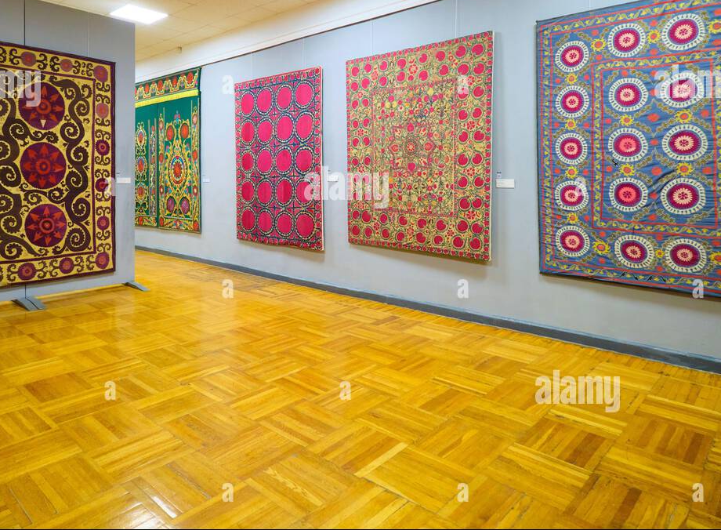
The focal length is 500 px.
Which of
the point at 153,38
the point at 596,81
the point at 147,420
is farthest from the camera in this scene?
the point at 153,38

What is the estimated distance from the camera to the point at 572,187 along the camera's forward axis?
3409mm

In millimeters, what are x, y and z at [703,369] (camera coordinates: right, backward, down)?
(2002, -3044, 601)

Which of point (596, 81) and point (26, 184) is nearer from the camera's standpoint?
point (596, 81)

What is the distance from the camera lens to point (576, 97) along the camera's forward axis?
3.31 meters

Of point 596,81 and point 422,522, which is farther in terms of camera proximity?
point 596,81

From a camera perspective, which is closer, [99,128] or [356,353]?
[356,353]

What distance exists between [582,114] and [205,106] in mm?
4734

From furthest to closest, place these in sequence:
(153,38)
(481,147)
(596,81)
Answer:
(153,38) → (481,147) → (596,81)

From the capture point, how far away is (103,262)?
476 cm

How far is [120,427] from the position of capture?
2.23 metres

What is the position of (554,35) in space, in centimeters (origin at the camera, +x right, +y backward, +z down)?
(133, -336, -158)

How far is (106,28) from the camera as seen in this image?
4561mm

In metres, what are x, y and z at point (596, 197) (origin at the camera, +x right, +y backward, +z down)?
(1.55, -3.30, -0.45)

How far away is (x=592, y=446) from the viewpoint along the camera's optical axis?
2157 millimetres

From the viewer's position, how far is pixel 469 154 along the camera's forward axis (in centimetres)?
387

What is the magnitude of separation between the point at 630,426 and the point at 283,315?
261 cm

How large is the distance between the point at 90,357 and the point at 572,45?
372cm

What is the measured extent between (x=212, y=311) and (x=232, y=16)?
333cm

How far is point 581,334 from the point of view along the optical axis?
138 inches

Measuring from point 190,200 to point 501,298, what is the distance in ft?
15.0

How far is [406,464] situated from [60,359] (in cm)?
230

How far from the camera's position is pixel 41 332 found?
11.9ft
